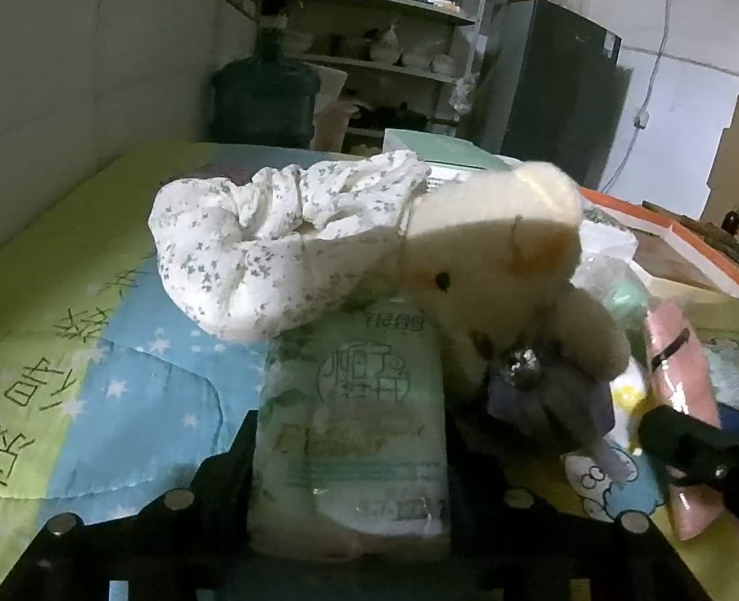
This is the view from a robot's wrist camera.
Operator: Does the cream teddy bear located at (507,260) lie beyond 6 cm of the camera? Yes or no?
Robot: Yes.
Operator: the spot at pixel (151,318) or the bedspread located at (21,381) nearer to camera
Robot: The bedspread located at (21,381) is nearer.
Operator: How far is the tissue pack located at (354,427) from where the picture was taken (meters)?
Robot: Looks like 0.093 m.
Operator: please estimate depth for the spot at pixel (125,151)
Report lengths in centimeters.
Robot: It's 40.9 cm away.
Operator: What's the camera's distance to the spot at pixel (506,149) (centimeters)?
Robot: It's roughly 186.2 cm from the lens.
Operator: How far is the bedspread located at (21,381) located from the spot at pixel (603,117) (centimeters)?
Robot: I'd say 245.8 cm.
